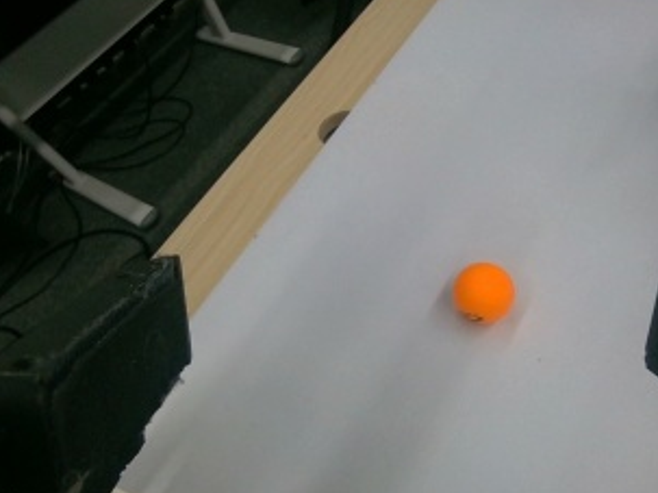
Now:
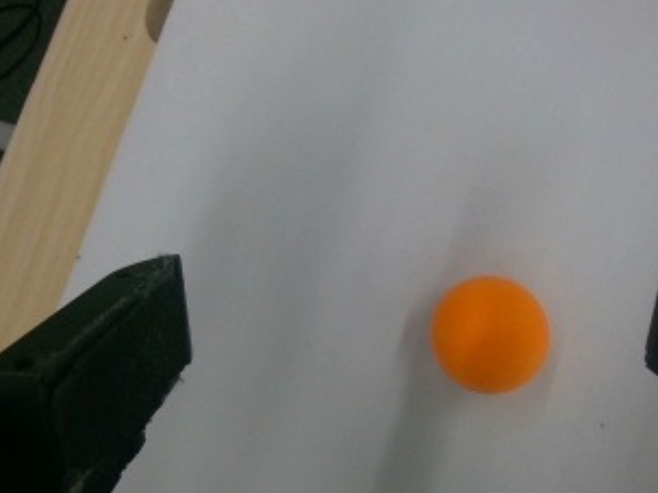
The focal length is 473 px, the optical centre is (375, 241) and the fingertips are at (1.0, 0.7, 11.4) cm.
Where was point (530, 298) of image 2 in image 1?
[508, 276]
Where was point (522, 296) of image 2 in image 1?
[503, 275]
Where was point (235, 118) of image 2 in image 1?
[360, 186]
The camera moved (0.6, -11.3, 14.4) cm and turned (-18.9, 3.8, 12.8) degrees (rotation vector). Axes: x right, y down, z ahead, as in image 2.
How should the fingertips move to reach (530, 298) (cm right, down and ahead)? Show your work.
Match in image 1: (508, 276)
Lens distortion: small
With the camera's turn undone = (508, 276) rotated by (18.9, -3.8, -12.8) degrees = (466, 91)
Disparity in y = 91 - 298 = -207 px
Pixels from centre = 91 - 241 = -150 px
Depth = (focal length * move down - pixels from centre * move ahead) / disparity = (473 * (-11.3) - (-150) * 14.4) / (-207) = (-5344.9 - (-2160)) / (-207) = -3184.9 / (-207) = 15.4 cm
Right of the camera = (x - centre x) * depth / focal length = (530 - 375) * 15.4 / 473 = 5.0 cm
Down from the camera = (y - centre y) * depth / focal length = (298 - 241) * 15.4 / 473 = 1.9 cm
From the fingertips = (right, down, depth) - fingertips = (5.0, 1.9, 15.4) - (1.0, 0.7, 11.4) = (4.0, 1.2, 4.0) cm
Between the fingers? no
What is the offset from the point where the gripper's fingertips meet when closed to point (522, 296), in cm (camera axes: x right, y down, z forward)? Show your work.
Match in image 1: (503, 275)
Lens distortion: small
With the camera's turn undone = (503, 275) rotated by (18.9, -3.8, -12.8) degrees = (461, 91)
Disparity in y = 91 - 296 = -205 px
Pixels from centre = 91 - 241 = -150 px
Depth = (focal length * move down - pixels from centre * move ahead) / disparity = (473 * (-11.3) - (-150) * 14.4) / (-205) = (-5344.9 - (-2160)) / (-205) = -3184.9 / (-205) = 15.5 cm
Right of the camera = (x - centre x) * depth / focal length = (522 - 375) * 15.5 / 473 = 4.8 cm
Down from the camera = (y - centre y) * depth / focal length = (296 - 241) * 15.5 / 473 = 1.8 cm
From the fingertips = (right, down, depth) - fingertips = (4.8, 1.8, 15.5) - (1.0, 0.7, 11.4) = (3.8, 1.1, 4.1) cm
Between the fingers? no
